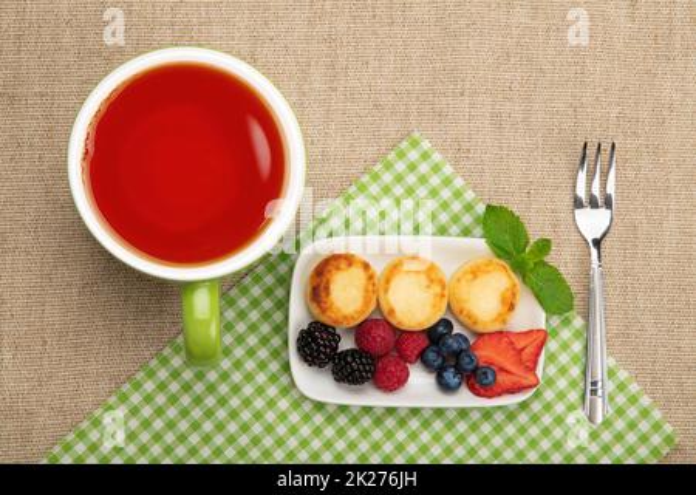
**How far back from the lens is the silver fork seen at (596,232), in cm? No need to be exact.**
about 71 cm

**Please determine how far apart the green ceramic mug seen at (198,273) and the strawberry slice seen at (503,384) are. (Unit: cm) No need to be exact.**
about 18 cm

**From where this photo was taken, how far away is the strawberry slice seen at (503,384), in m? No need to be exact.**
about 0.68 m

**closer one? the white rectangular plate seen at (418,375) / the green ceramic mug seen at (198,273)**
the green ceramic mug

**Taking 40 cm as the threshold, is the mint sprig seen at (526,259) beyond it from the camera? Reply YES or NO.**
YES

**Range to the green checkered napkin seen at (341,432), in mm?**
about 699 mm

